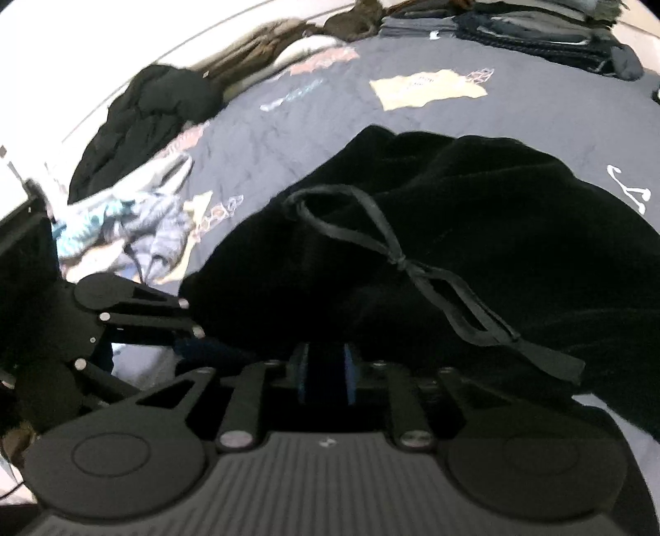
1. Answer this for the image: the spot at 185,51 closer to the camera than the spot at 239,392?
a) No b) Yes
a)
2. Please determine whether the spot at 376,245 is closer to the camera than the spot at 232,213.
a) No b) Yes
b)
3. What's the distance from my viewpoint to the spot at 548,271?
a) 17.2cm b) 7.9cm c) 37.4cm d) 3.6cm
a)
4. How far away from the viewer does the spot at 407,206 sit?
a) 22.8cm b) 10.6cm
a)
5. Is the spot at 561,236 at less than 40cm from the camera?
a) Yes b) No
a)
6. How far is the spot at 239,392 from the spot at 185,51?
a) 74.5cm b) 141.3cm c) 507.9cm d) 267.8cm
b)
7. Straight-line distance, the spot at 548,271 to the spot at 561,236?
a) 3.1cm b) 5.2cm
a)
